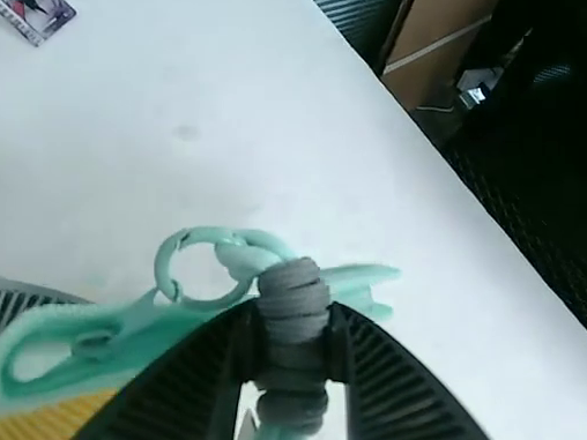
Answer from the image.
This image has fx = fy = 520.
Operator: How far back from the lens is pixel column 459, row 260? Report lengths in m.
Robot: 0.439 m
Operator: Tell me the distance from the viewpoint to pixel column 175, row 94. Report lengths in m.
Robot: 0.435 m
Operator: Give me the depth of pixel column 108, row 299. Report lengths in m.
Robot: 0.340 m
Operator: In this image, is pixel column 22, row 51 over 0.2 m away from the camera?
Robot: yes
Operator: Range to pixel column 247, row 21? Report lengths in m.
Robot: 0.501 m
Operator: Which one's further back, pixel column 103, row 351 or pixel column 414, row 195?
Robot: pixel column 414, row 195
